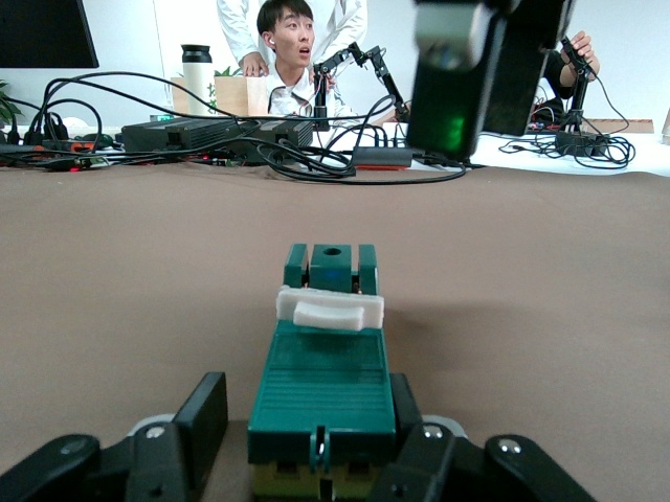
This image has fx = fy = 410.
The camera sees point (185, 471) at a depth of 3.6 inches.
The vector from point (289, 373) to the switch near (324, 366) has a length of 0.5 inches.
The photo places the switch near (324, 366) at a depth of 5.5 inches.
